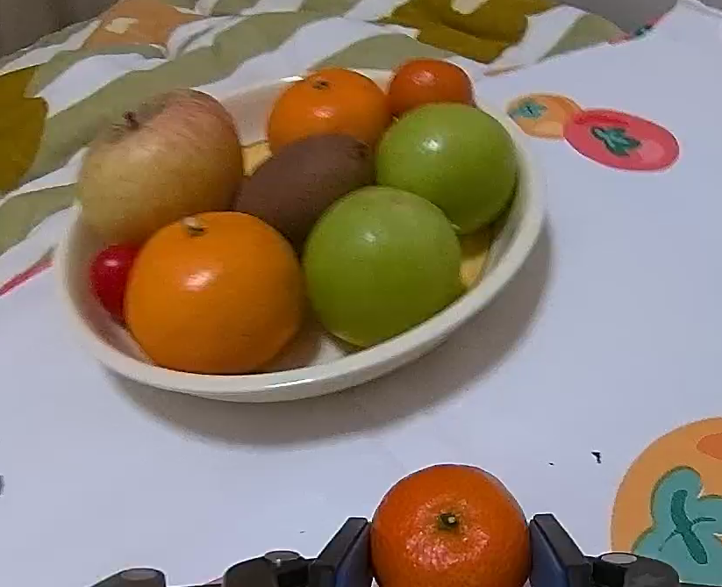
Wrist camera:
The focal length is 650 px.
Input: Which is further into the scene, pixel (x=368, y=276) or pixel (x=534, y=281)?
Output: pixel (x=534, y=281)
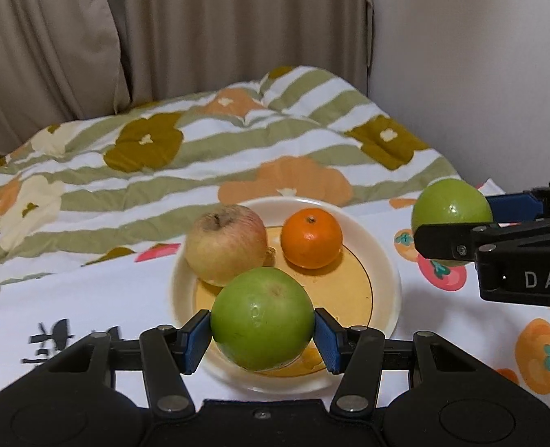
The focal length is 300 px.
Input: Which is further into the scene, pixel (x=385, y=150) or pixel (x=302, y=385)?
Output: pixel (x=385, y=150)
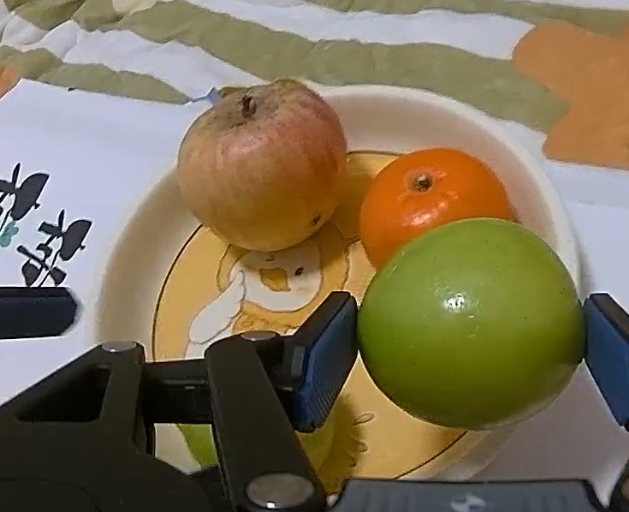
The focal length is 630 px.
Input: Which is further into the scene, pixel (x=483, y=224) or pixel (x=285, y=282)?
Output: pixel (x=285, y=282)
